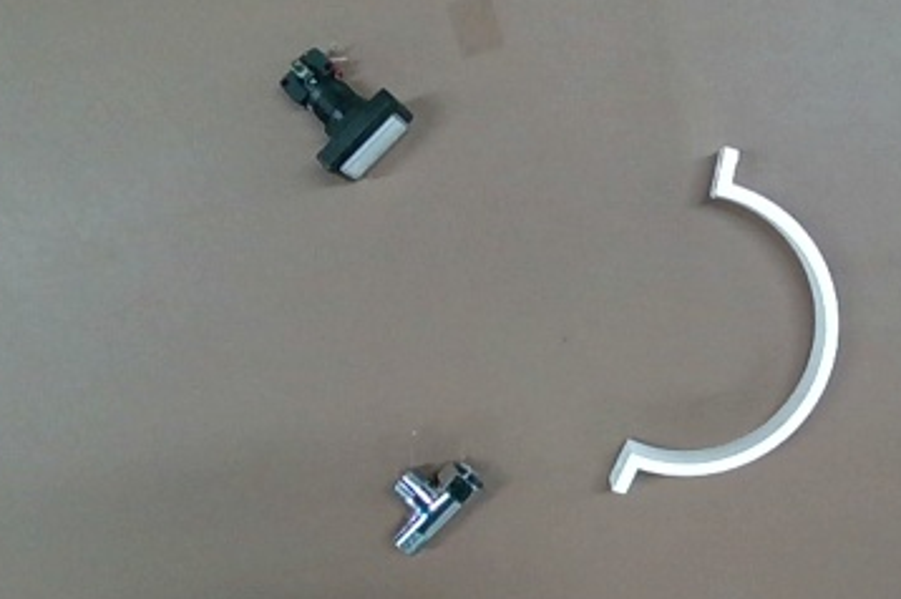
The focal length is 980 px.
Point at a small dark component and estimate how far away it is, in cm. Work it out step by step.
Pixel: (361, 129)
Edge pixels: (292, 64), (383, 155)
Size in the image = √((383 - 292)² + (155 - 64)²) = 129 px
Physical size ≈ 6.6 cm
Depth = focal length × physical size / size in the image = 980 × 6.6 / 129 = 50.1 cm
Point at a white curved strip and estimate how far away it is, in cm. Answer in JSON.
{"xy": [653, 459], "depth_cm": 53.8}
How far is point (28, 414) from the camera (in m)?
0.547
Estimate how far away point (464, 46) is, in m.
0.515
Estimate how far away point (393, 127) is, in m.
0.506
